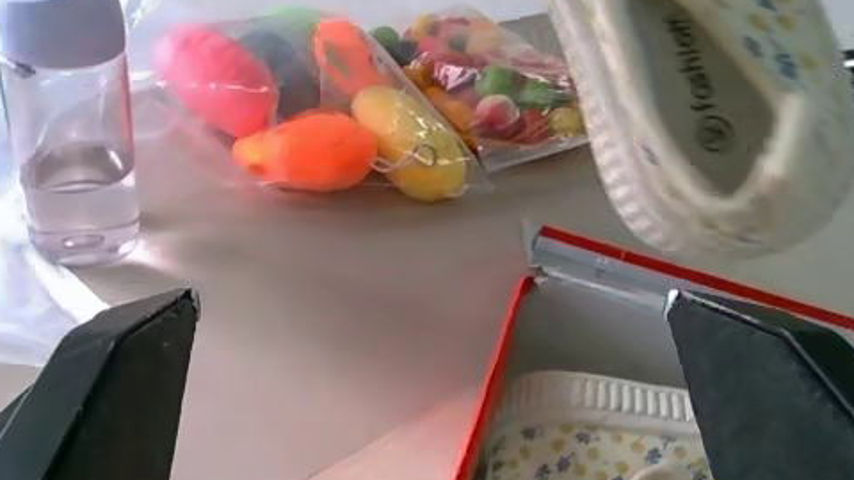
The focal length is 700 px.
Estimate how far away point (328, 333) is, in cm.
32.9
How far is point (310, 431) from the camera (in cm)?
28.5
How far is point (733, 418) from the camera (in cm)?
8.4
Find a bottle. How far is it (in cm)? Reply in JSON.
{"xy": [54, 16], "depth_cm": 28.0}
